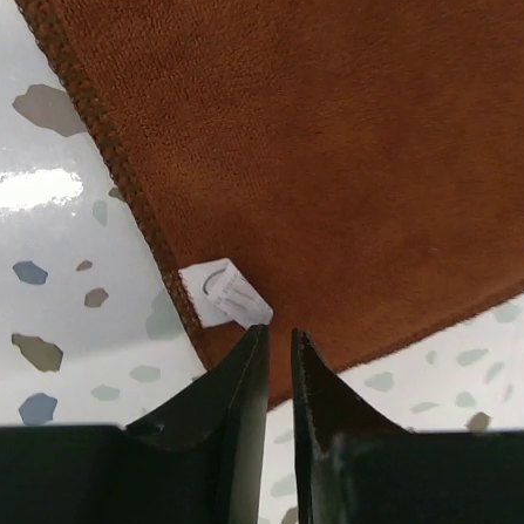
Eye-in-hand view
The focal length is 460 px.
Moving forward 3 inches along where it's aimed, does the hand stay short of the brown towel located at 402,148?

No

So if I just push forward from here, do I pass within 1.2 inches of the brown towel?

No

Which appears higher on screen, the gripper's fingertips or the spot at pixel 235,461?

The gripper's fingertips

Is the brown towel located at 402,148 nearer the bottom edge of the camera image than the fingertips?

No

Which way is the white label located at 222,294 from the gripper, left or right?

Left

